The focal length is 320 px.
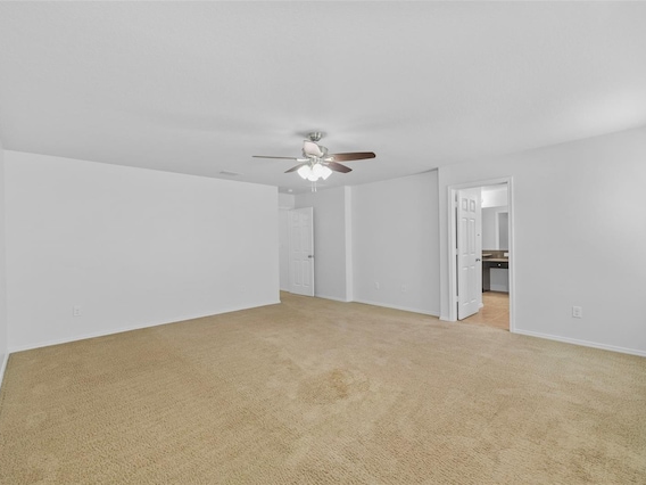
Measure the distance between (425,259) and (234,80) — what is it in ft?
13.8

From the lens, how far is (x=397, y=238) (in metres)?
5.87

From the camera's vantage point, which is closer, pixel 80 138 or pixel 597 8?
pixel 597 8

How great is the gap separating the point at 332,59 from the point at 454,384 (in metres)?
2.74

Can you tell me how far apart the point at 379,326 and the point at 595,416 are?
8.86 feet

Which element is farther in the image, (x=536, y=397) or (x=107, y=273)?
(x=107, y=273)

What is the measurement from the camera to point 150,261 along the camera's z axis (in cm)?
504

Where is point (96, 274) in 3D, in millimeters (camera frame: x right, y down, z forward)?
(-3142, 450, 4547)

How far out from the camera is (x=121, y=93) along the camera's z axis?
2.45m

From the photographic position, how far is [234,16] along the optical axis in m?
1.63

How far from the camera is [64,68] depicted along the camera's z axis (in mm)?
2101

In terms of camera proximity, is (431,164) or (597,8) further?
(431,164)

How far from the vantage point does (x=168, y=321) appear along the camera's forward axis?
17.0ft

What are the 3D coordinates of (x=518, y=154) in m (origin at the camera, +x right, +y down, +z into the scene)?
(2.54, -1.14, 4.16)

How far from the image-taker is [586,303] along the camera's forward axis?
3.66 m

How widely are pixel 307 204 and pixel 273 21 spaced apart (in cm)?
592

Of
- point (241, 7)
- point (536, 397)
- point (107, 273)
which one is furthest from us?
point (107, 273)

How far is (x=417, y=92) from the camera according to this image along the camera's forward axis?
246cm

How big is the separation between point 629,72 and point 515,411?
2503mm

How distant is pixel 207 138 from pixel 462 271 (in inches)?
159

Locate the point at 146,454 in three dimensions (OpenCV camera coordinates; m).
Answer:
(-1.07, 1.28, 1.97)

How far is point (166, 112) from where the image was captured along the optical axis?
280 cm

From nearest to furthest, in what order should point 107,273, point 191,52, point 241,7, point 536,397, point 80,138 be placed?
point 241,7 → point 191,52 → point 536,397 → point 80,138 → point 107,273
